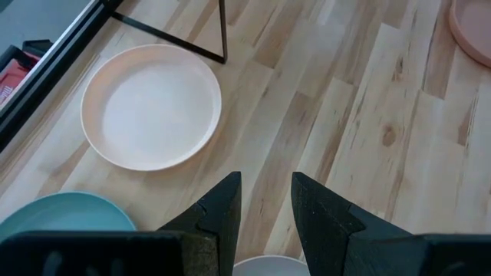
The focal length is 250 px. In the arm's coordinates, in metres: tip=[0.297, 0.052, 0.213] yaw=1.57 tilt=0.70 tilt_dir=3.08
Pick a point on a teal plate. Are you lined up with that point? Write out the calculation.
Teal plate: at (62, 218)
Where the gripper would land, going straight down: (246, 214)
Error right in the picture ≈ -0.227 m
Error up in the picture ≈ -0.006 m
Picture right, in the arm's axes = (cos(yaw), sin(yaw)) = (cos(1.57), sin(1.57)) = (0.001, 1.000)
Picture up, in the arm's axes = (-sin(yaw), cos(yaw)) = (-1.000, 0.001)
Move = error right · picture right + error up · picture up = -0.227 · (0.001, 1.000) + (-0.006) · (-1.000, 0.001) = (0.006, -0.227) m
Target = tip + move = (0.297, 0.052) + (0.006, -0.227) = (0.303, -0.175) m
Distance to move = √(0.006² + (-0.227)²) = 0.227 m
Lined up (within 0.02 m)? 0.227 ≥ 0.02, so no
